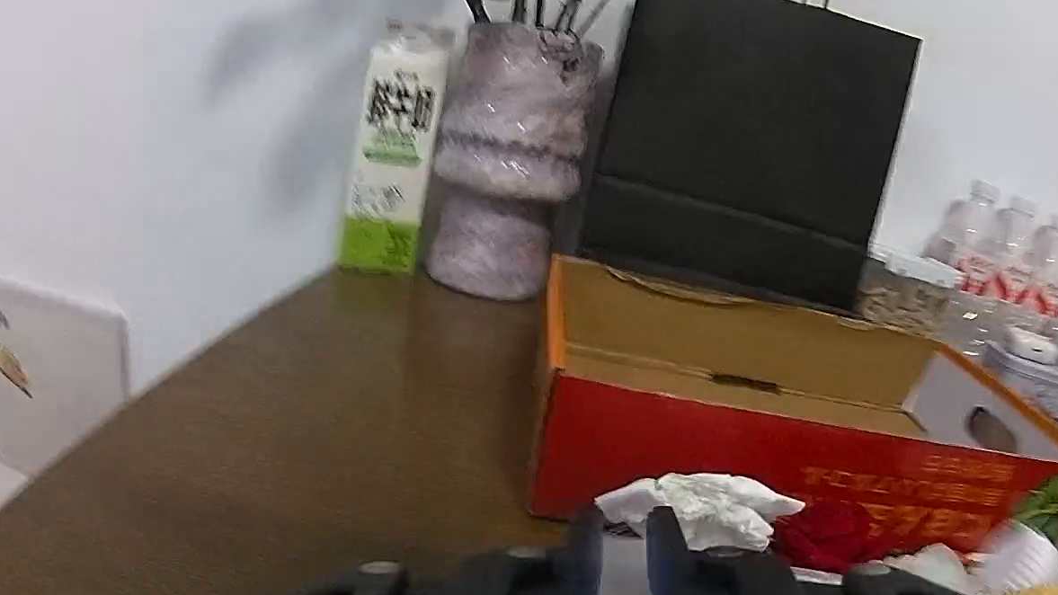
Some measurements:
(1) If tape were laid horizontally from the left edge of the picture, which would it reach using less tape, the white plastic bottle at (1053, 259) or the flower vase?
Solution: The flower vase.
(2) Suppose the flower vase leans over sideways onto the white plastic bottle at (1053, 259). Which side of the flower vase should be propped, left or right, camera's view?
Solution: Right.
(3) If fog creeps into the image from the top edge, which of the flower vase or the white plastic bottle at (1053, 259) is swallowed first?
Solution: The flower vase.
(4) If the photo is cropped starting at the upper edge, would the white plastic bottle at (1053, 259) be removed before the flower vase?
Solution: No.
